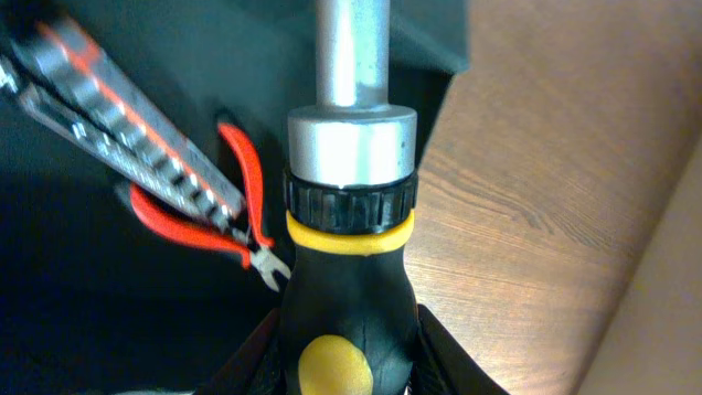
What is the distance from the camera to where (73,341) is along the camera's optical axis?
16.5cm

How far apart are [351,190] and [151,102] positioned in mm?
161

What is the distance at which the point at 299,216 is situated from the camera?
74 millimetres

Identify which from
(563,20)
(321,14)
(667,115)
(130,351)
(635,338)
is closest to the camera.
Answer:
(321,14)

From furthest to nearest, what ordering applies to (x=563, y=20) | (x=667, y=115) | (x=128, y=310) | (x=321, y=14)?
(x=667, y=115)
(x=563, y=20)
(x=128, y=310)
(x=321, y=14)

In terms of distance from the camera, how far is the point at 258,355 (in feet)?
0.22

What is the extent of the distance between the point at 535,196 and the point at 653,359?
1.510 feet

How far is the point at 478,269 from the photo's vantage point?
1.262ft

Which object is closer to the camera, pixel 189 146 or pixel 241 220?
pixel 189 146

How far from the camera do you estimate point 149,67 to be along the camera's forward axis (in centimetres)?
17.9

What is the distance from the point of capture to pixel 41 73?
0.15 m

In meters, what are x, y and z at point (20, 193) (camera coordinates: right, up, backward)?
(-0.155, 0.002, -0.167)

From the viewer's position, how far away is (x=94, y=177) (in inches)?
7.09

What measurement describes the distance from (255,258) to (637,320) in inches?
28.68

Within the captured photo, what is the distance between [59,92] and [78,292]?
0.344 feet

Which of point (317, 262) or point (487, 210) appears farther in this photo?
point (487, 210)

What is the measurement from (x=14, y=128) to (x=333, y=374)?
0.18m

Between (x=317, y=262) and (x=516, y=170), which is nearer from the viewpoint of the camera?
(x=317, y=262)

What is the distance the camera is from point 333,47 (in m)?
0.07

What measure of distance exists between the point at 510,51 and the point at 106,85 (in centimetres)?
30.6

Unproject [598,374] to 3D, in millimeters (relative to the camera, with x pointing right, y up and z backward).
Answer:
(463, -331, -658)

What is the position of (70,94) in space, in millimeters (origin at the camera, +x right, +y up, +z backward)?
(-124, 45, -157)

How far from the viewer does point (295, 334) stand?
7.5 centimetres
